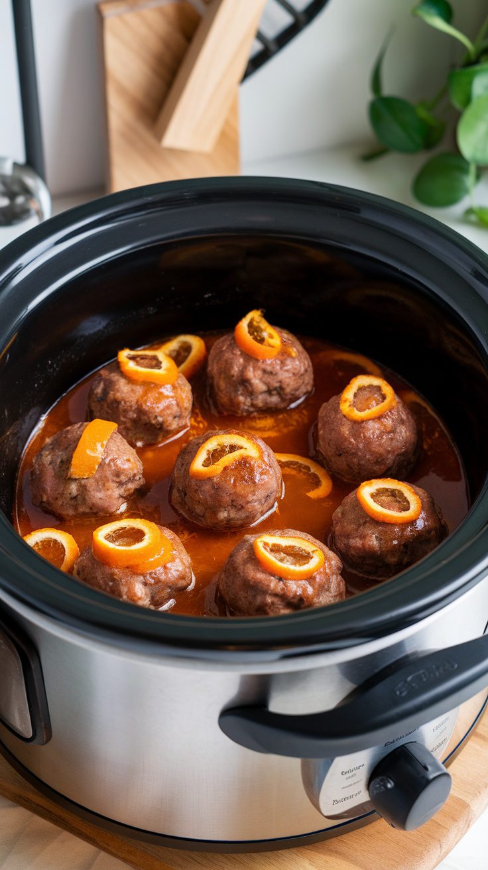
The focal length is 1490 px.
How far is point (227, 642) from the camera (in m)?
0.62
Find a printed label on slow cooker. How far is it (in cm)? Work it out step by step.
Location: (362, 766)
Edge pixels: (318, 802), (456, 715)
Size in the image = sqrt((456 - 318)^2 + (802 - 715)^2) = 163 px
True size: about 7.7 cm
Distance from the camera = focal length * true size / size in the image = 1490 * 7.7 / 163 = 70.4 cm
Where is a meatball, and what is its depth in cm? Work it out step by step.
Location: (272, 587)
Edge pixels: (217, 582), (343, 581)
Size in the image = sqrt((343 - 217)^2 + (582 - 581)^2) = 126 px
True size: about 6.2 cm
Distance from the camera = focal length * true size / size in the image = 1490 * 6.2 / 126 = 73.3 cm
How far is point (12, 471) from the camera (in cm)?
84.1
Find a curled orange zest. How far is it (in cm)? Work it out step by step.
Location: (288, 556)
Edge pixels: (252, 547), (323, 563)
Size in the image = sqrt((323 - 252)^2 + (563 - 547)^2) = 73 px
True size: about 3.5 cm
Distance from the camera = focal length * true size / size in the image = 1490 * 3.5 / 73 = 71.4 cm
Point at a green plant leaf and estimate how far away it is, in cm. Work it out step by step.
Location: (443, 180)
Edge pixels: (418, 198), (467, 163)
Size in the image = sqrt((467 - 418)^2 + (198 - 163)^2) = 60 px
True size: about 4.6 cm
Distance from the camera = focal length * true size / size in the image = 1490 * 4.6 / 60 = 114.2 cm
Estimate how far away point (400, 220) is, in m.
0.84
